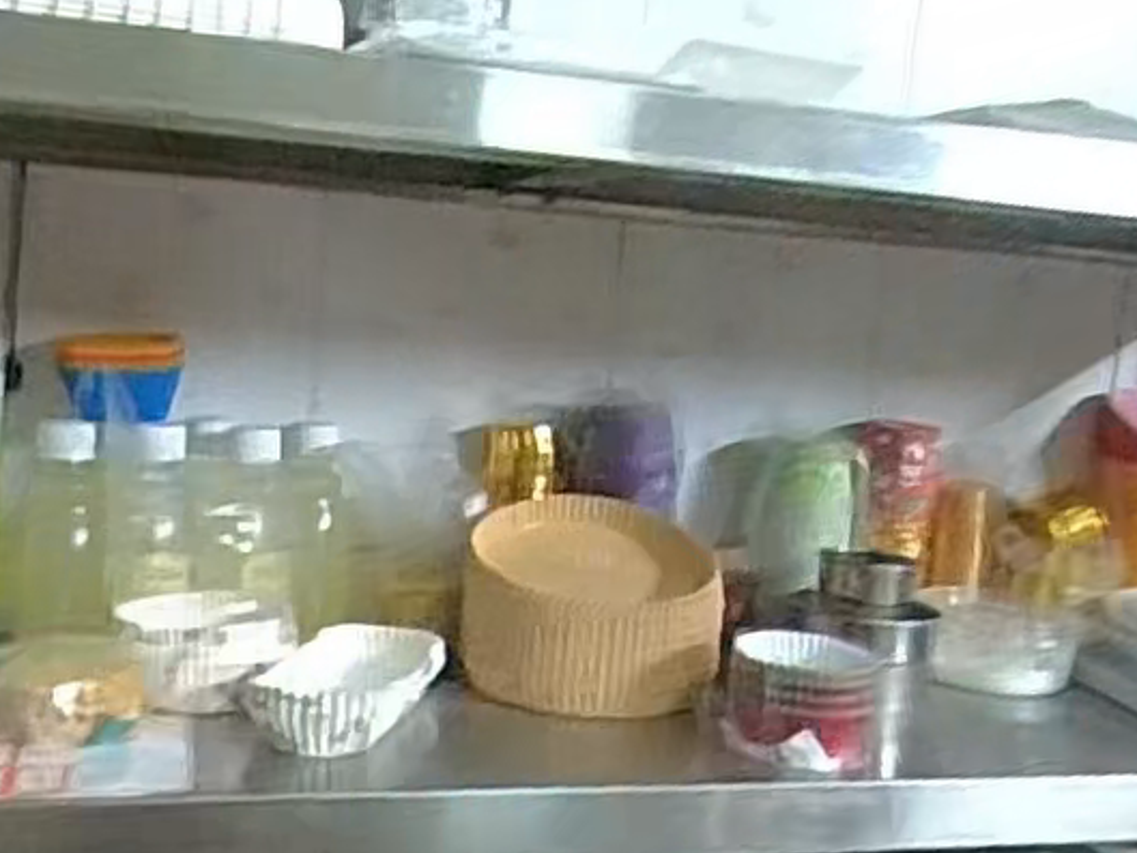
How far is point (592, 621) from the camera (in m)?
0.762
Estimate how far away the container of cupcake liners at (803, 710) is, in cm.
73.3
